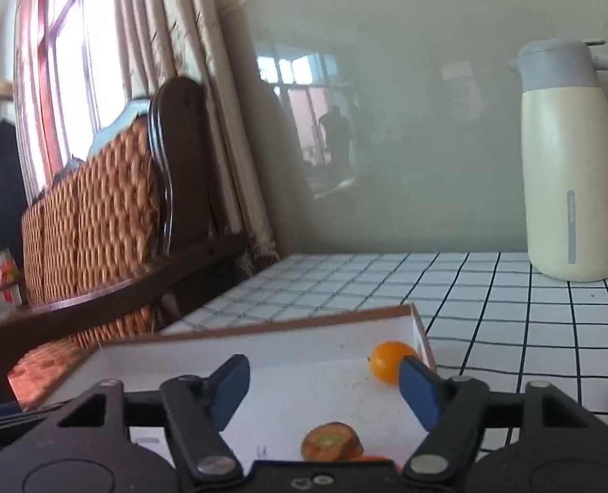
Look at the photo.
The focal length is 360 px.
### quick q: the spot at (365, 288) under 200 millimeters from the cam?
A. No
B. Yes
A

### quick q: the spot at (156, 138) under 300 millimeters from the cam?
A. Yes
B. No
B

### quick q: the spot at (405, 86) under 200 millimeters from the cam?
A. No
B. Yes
A

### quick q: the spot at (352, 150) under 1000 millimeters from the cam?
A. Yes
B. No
A

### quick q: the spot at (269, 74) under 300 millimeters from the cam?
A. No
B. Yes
A

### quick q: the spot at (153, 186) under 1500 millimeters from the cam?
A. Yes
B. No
A

